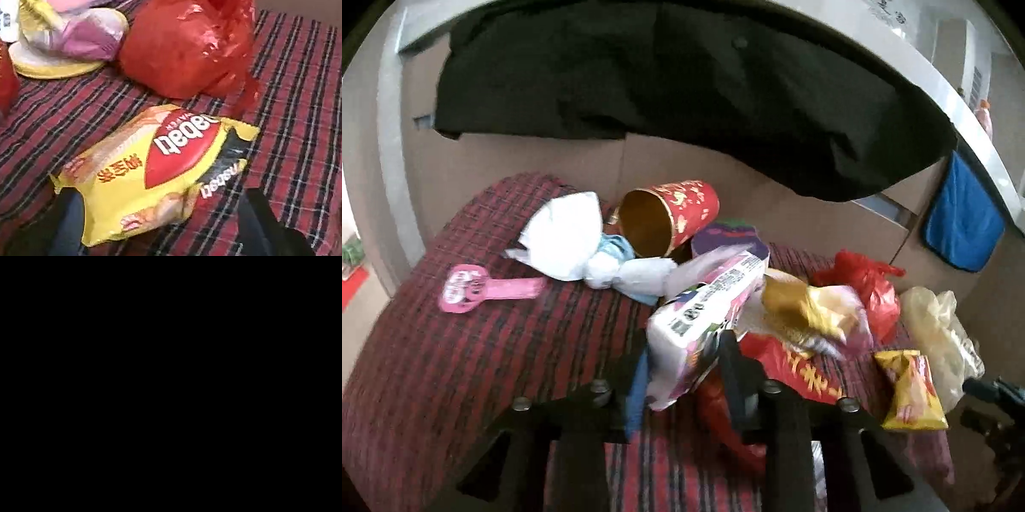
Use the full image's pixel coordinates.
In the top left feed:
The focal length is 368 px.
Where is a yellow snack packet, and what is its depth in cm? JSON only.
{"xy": [157, 169], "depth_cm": 16.4}
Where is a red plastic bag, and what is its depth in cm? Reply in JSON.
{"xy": [187, 40], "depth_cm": 22.1}
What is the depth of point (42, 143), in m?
0.227
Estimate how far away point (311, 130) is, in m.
0.220
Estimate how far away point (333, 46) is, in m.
0.285
